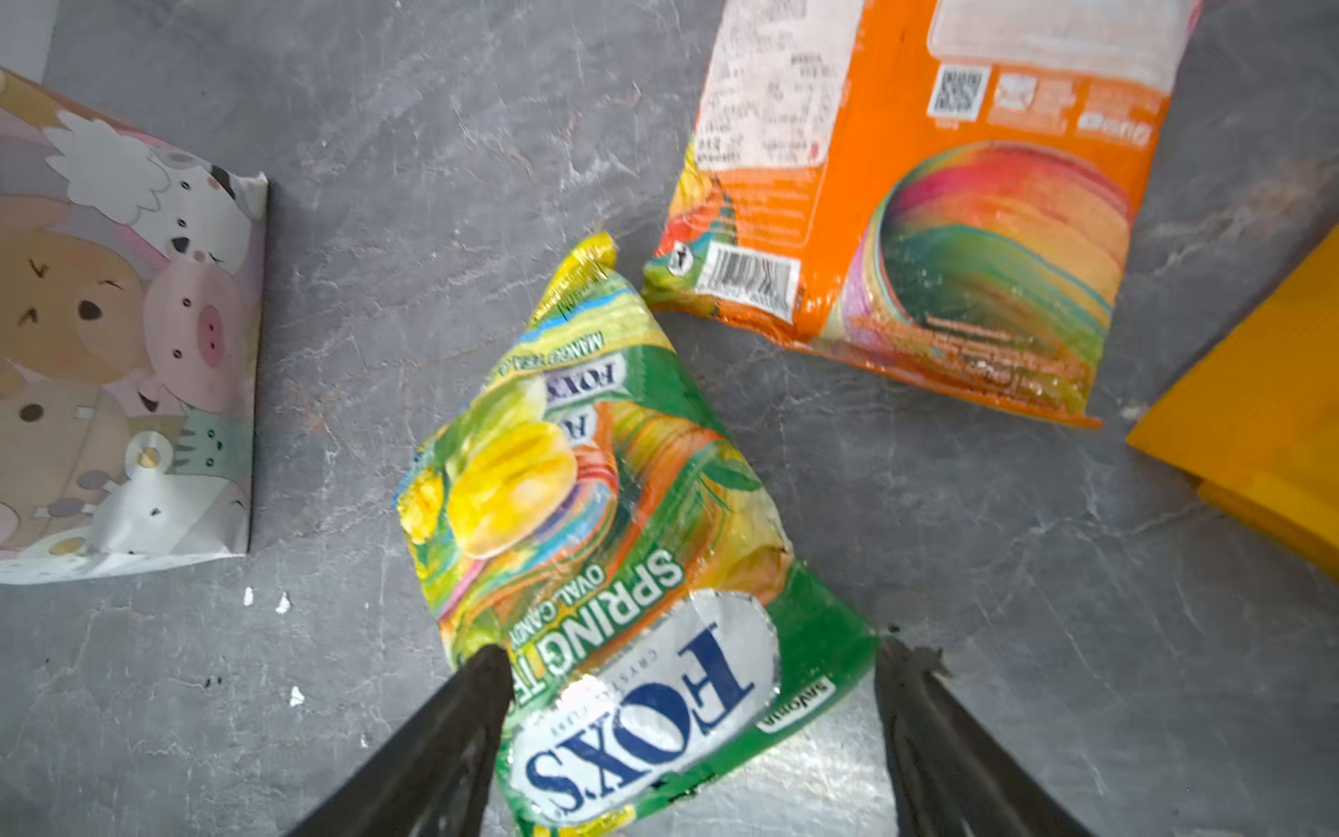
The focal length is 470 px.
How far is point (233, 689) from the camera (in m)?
0.241
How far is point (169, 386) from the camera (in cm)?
21.2
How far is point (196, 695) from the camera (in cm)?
25.2
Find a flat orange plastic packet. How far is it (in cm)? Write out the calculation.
Location: (942, 218)
Endpoints: (699, 104), (1137, 214)
Size in pixels = sqrt((1137 - 699)^2 + (214 - 104)^2) = 452 px
Actual size: about 12.2 cm
Depth = focal length * actual size / size in pixels = 470 * 12.2 / 452 = 12.7 cm
